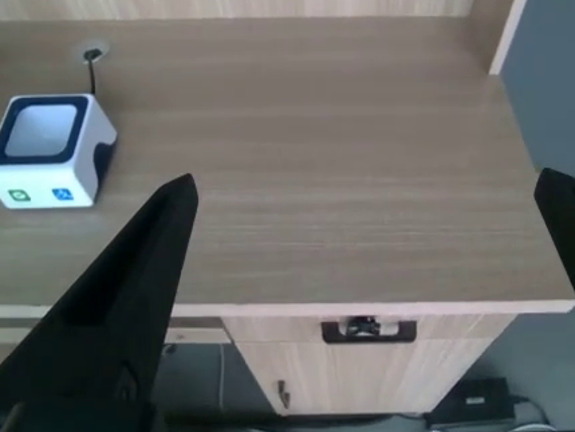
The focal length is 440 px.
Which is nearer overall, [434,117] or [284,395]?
[434,117]

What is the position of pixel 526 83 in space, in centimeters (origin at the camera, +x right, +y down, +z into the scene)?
(94.0, -52.1, 163.6)

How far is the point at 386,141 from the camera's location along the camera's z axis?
522 millimetres

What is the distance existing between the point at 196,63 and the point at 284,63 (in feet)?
0.40

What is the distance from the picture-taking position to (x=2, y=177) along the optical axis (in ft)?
1.50

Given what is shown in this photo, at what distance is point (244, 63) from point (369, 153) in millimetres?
232

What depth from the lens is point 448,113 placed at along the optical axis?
1.780 ft

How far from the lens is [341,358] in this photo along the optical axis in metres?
0.60

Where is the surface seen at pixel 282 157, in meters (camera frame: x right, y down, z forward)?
(-0.005, -0.068, 0.514)

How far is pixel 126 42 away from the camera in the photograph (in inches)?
25.80

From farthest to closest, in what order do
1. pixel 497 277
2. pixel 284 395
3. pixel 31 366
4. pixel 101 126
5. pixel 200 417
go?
1. pixel 200 417
2. pixel 284 395
3. pixel 101 126
4. pixel 497 277
5. pixel 31 366

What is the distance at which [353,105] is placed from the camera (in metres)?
0.56

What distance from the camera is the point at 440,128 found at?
1.735ft

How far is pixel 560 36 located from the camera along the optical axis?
5.931 ft

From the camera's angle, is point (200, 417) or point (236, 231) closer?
point (236, 231)

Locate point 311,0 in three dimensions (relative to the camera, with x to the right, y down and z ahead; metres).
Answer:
(0.037, -0.319, 0.644)

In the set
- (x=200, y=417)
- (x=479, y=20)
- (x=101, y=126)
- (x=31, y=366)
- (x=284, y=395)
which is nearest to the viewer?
(x=31, y=366)

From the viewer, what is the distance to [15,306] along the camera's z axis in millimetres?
428

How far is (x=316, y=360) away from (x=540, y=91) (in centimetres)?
153.4

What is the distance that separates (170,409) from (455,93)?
2.926 ft

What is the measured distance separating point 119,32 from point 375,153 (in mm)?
432

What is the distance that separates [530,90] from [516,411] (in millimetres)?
1206

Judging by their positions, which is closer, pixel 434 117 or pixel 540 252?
pixel 540 252
